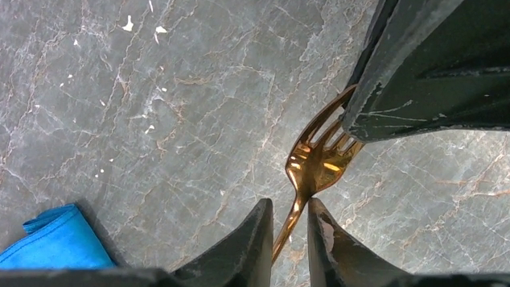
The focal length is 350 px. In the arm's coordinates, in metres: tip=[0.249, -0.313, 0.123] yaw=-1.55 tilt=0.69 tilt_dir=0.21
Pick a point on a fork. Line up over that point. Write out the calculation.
Fork: at (317, 162)
Going straight down, the gripper lands at: (288, 205)
Gap right in the image ~ 0.013 m
Gap up in the image ~ 0.022 m
Image right, in the arm's axes = (cos(yaw), sin(yaw)) = (cos(-1.55), sin(-1.55)) = (0.021, -1.000)
Image up, in the arm's axes = (-sin(yaw), cos(yaw)) = (1.000, 0.021)
Move = gap right * image right + gap up * image up = 0.013 * (0.021, -1.000) + 0.022 * (1.000, 0.021) = (0.022, -0.013) m
Goal = tip + move = (0.249, -0.313) + (0.022, -0.013) = (0.271, -0.326) m
Distance to move = sqrt(0.022**2 + (-0.013)**2) = 0.026 m
Lined up to begin with (within 0.02 m)? 0.026 >= 0.02, so no
